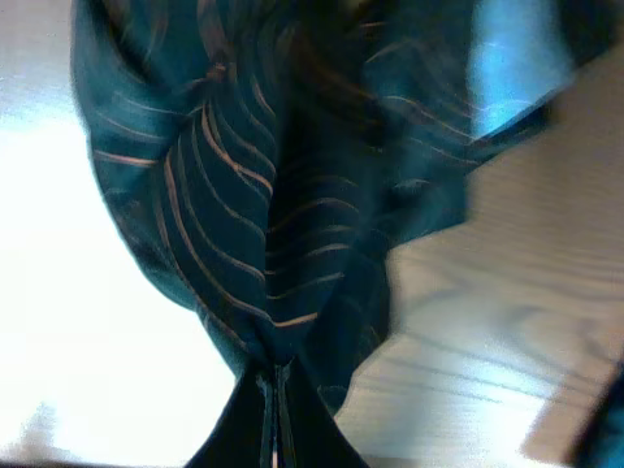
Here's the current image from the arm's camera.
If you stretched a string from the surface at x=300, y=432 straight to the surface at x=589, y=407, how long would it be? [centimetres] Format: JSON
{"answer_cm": 45}
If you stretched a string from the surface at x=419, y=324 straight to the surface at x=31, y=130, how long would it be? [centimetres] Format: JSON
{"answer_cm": 28}
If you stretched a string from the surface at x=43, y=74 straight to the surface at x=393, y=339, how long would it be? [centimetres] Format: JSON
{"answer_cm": 28}
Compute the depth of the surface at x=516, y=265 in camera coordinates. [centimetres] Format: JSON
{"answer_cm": 32}
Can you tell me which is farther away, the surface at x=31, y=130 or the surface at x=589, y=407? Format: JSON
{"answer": "surface at x=589, y=407"}
